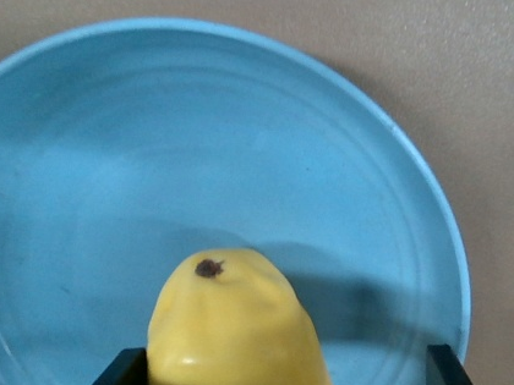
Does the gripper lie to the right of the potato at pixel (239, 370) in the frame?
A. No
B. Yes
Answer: B
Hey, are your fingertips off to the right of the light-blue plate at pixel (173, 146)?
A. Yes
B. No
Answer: A
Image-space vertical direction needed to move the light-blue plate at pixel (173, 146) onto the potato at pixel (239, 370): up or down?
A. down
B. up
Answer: A
